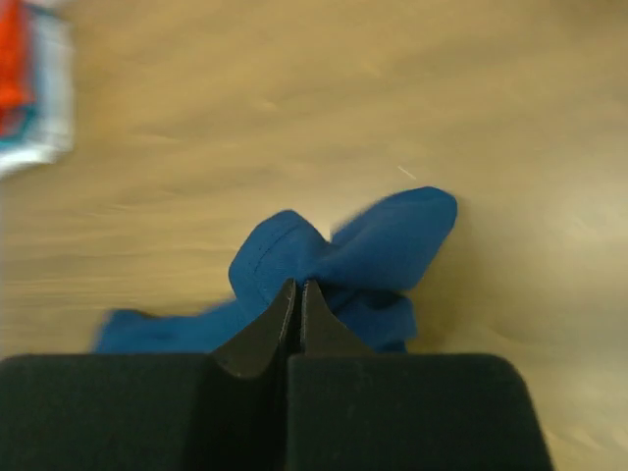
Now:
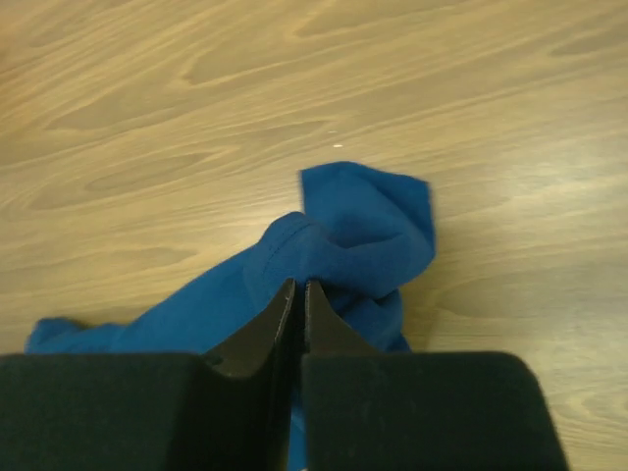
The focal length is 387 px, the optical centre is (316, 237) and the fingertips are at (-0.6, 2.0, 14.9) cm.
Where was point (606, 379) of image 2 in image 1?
out of view
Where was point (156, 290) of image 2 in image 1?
[221, 286]
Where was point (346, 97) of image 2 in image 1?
[419, 128]
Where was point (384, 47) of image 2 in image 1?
[458, 86]
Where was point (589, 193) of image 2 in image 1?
out of view
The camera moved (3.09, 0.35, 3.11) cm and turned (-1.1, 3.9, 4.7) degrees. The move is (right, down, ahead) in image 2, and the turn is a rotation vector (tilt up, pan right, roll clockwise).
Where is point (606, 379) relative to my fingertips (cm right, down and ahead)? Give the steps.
Same point in image 1: out of view, so can't triangulate
Depth by eye ≈ 22.1 cm
Right of the camera ≈ 16.9 cm
Down from the camera ≈ 8.2 cm
Offset = (right, down, depth) − fingertips = (16.9, 8.2, 22.1) − (-0.6, 2.0, 14.9) = (17.5, 6.2, 7.2) cm
Between the fingers? no
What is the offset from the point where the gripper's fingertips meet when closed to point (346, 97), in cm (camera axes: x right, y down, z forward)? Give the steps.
Same point in image 1: (419, 128)
Lens distortion: small
Corrected for the turn = (419, 128) rotated by (1.1, -3.9, -4.7) degrees = (382, 115)
Disparity in x = 382 − 346 = 36 px
Pixels from centre = 382 − 316 = 66 px
Depth = (focal length × move right − pixels from centre × move ahead) / disparity = (387 × 3.09 − 66 × 3.11) / 36 = (1195.83 − 205.26) / 36 = 990.57 / 36 = 27.5 cm
Right of the camera = (x − centre x) × depth / focal length = (346 − 316) × 27.5 / 387 = 2.1 cm
Down from the camera = (y − centre y) × depth / focal length = (97 − 237) × 27.5 / 387 = -9.9 cm
Offset = (right, down, depth) − fingertips = (2.1, -9.9, 27.5) − (-0.6, 2.0, 14.9) = (2.7, -11.9, 12.6) cm
Between the fingers? no
